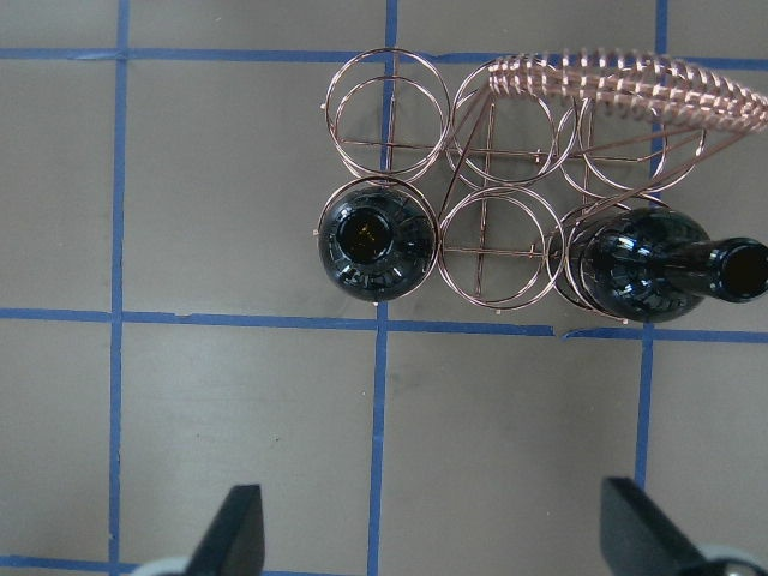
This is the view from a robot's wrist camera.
Aligning with the bottle seen at (646, 264). Lateral correction? Vertical correction?
1. 0.13m to the left / 0.06m down
2. 0.13m to the right / 0.06m down
3. 0.13m to the right / 0.06m up
4. 0.13m to the left / 0.06m up
Answer: 3.
Checking: how far is the bottle seen at (646, 264) from my camera right now?
1. 0.49m
2. 0.78m
3. 0.31m
Answer: 3.
